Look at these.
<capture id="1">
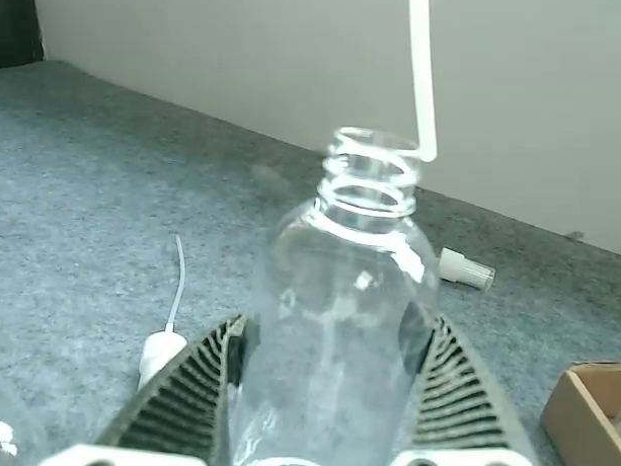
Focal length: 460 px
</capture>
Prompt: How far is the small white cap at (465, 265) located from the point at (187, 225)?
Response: 0.219 metres

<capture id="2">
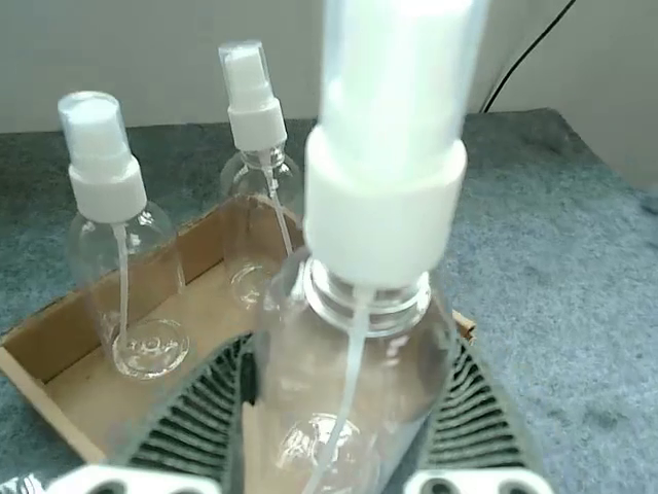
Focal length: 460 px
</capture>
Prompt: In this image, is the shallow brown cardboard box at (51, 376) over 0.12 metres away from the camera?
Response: yes

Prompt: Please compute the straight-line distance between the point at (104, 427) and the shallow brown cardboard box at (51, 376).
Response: 0.038 metres

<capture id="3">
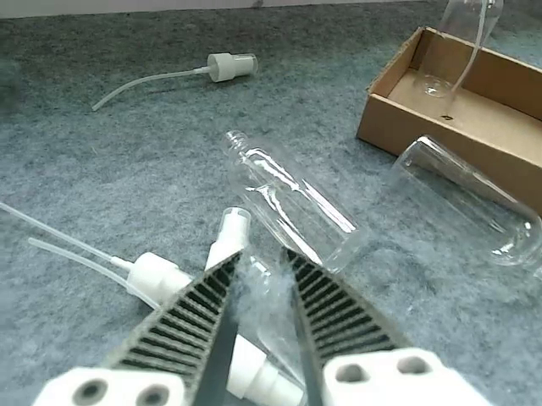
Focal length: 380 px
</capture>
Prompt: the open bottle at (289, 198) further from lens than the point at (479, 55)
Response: no

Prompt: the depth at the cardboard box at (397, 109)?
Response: 0.279 metres

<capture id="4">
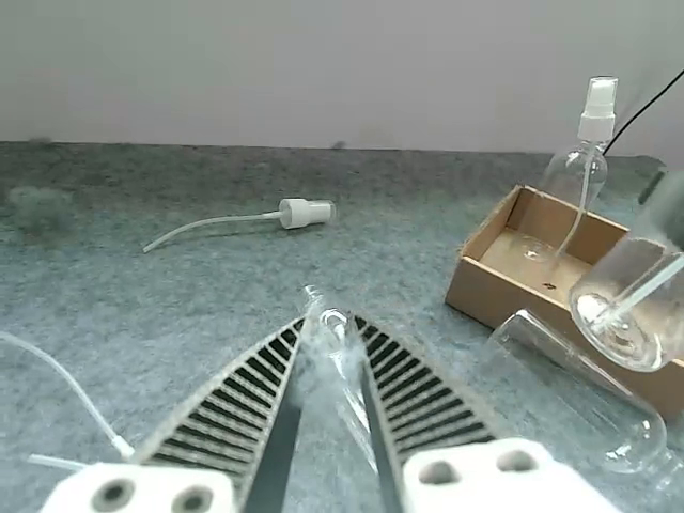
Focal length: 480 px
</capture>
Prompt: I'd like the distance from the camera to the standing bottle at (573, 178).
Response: 0.367 metres

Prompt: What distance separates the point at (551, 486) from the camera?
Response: 0.072 metres

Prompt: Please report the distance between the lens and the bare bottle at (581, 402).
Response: 0.276 metres

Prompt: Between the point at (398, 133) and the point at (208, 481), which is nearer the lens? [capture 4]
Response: the point at (208, 481)

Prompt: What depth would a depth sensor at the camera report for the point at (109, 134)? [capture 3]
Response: 0.279 metres

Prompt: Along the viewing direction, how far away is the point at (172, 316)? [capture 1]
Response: 0.279 metres

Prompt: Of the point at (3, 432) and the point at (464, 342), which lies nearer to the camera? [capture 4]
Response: the point at (3, 432)

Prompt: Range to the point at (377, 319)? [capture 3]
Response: 0.093 metres

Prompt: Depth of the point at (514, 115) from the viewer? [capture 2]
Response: 0.493 metres

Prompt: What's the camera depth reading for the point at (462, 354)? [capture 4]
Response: 0.303 metres

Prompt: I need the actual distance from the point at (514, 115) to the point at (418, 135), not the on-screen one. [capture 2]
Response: 0.477 metres

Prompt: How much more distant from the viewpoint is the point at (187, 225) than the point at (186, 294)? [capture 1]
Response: 0.067 metres

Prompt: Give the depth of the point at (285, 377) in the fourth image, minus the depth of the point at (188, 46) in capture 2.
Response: -0.243 metres

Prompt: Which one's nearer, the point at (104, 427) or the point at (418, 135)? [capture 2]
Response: the point at (418, 135)

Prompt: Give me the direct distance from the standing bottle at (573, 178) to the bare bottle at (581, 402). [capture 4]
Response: 0.173 metres

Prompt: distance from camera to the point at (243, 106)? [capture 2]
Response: 0.189 metres

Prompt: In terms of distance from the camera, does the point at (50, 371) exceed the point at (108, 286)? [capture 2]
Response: yes

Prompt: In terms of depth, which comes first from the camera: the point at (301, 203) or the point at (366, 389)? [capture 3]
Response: the point at (366, 389)

